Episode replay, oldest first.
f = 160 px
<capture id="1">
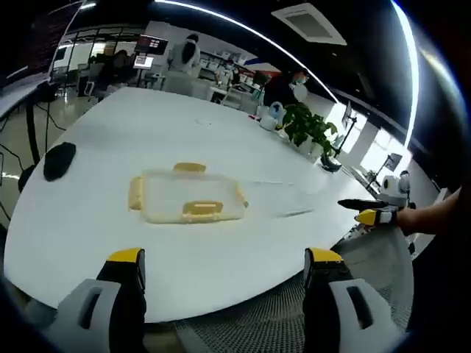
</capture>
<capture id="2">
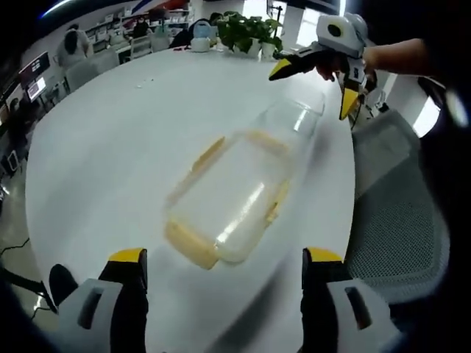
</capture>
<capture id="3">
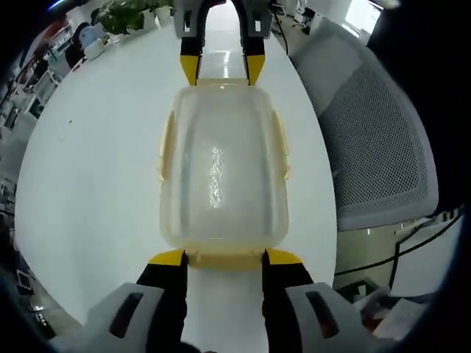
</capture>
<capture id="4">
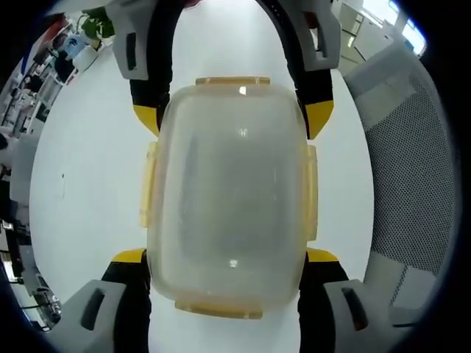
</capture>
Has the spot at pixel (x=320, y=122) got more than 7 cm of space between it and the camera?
yes
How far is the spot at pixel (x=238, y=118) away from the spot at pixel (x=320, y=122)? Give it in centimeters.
approximately 6.8 cm
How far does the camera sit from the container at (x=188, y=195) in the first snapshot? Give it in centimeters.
approximately 24.2 cm
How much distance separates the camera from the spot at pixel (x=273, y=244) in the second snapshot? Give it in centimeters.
approximately 15.2 cm
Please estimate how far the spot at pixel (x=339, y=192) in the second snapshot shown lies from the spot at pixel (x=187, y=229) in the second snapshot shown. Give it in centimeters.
approximately 22.2 cm
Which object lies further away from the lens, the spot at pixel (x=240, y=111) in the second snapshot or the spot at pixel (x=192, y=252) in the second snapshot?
the spot at pixel (x=240, y=111) in the second snapshot
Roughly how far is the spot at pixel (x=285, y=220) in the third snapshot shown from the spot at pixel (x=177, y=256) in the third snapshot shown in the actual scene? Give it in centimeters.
approximately 13.5 cm
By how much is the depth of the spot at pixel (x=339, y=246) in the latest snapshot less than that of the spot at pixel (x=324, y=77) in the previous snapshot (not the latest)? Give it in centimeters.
10.4 cm
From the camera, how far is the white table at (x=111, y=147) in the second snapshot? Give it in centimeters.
approximately 20.6 cm
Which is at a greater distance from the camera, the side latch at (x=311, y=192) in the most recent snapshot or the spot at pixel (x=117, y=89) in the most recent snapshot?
the spot at pixel (x=117, y=89) in the most recent snapshot
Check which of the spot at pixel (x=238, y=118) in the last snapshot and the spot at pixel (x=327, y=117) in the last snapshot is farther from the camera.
the spot at pixel (x=238, y=118) in the last snapshot
